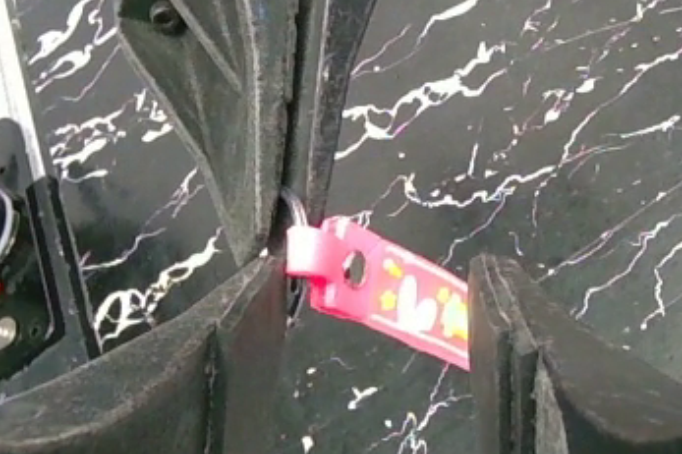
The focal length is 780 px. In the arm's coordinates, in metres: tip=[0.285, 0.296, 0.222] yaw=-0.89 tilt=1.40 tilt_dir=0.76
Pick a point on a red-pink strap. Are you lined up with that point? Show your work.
Red-pink strap: pixel (370, 282)
Spot straight below the gripper: (436, 314)
Offset right in the image ≈ -0.007 m
Offset up in the image ≈ 0.001 m
Image right, in the arm's axes = (cos(yaw), sin(yaw)) = (cos(-0.89), sin(-0.89)) = (0.629, -0.777)
Image up, in the arm's axes = (-sin(yaw), cos(yaw)) = (0.777, 0.629)
Move = offset right × image right + offset up × image up = -0.007 × (0.629, -0.777) + 0.001 × (0.777, 0.629) = (-0.004, 0.006) m
New position = tip + move = (0.285, 0.296) + (-0.004, 0.006) = (0.281, 0.302) m
Distance to move = √((-0.004)² + 0.006²) = 0.007 m
Lined up (within 0.02 m)? 0.007 < 0.02, so yes
